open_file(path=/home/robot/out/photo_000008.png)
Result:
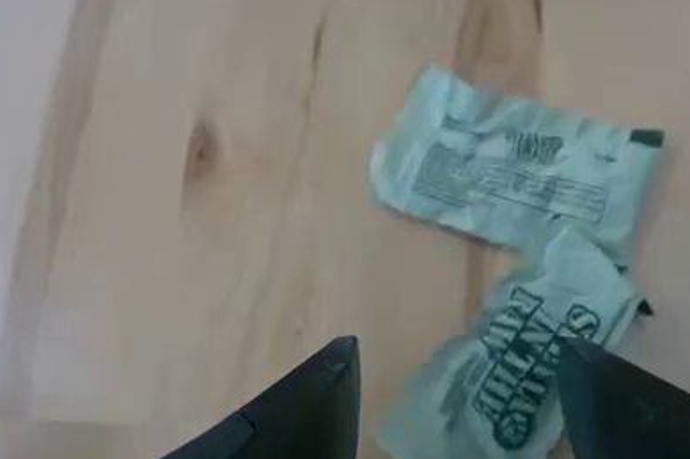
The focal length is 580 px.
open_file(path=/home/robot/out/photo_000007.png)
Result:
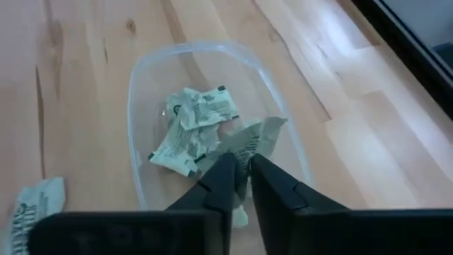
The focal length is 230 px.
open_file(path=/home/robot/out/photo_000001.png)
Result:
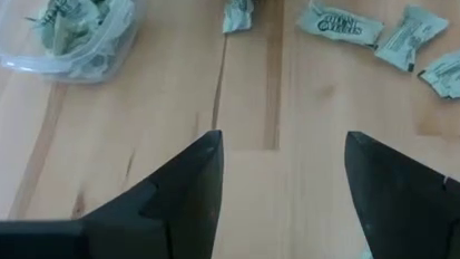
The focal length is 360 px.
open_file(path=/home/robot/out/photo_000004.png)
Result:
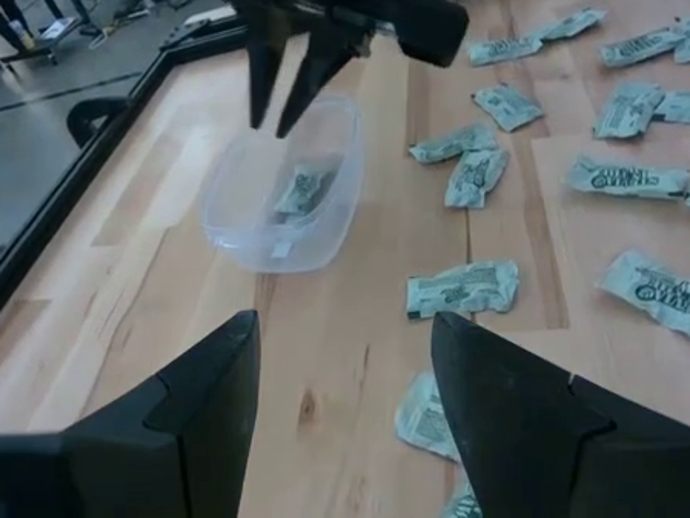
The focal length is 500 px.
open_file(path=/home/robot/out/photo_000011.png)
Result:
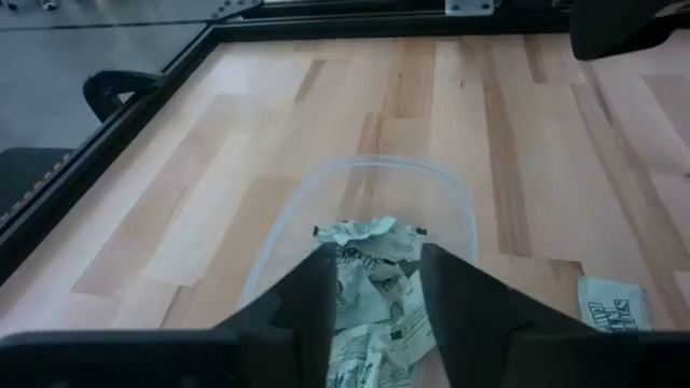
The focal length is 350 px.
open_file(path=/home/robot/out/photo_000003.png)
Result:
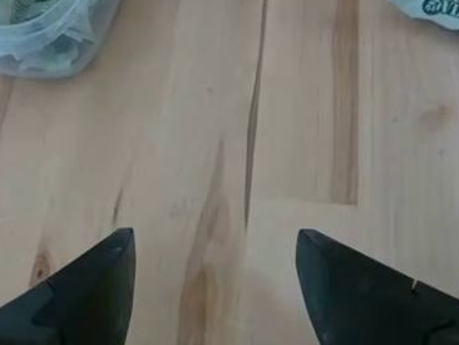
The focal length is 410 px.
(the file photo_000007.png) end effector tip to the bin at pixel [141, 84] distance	13.3 centimetres
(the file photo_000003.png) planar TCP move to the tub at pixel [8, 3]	left 8.2 centimetres and up 6.6 centimetres
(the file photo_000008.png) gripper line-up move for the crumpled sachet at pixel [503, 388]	right 0.8 centimetres and down 0.7 centimetres
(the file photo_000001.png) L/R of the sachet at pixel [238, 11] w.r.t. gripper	left
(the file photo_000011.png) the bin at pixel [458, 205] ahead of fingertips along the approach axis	11.9 centimetres
